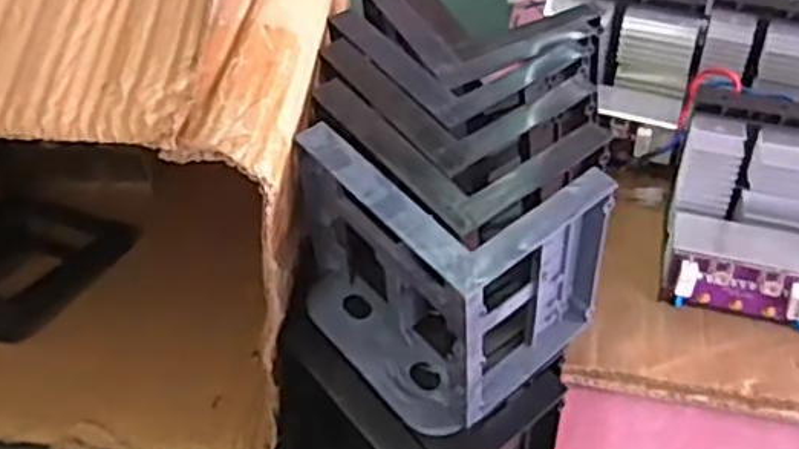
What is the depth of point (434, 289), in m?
0.356
